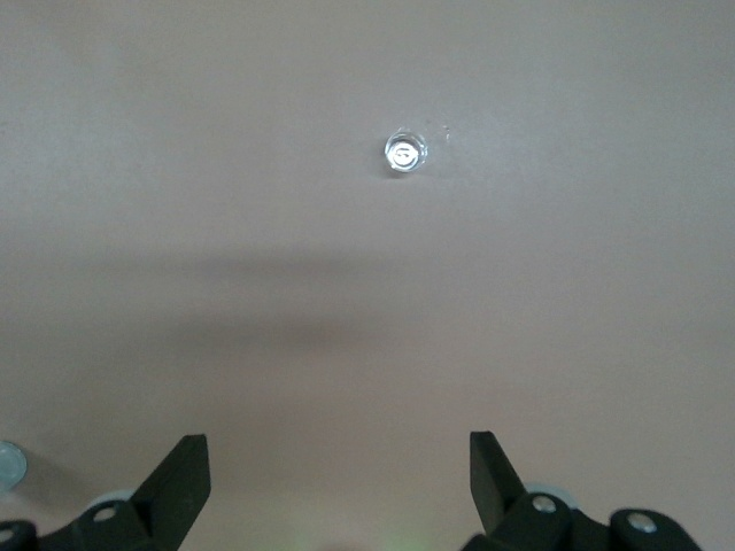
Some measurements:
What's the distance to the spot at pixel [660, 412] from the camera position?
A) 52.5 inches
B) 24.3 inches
B
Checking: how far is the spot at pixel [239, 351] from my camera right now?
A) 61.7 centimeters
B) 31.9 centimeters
A
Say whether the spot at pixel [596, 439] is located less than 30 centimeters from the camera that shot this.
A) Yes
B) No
B
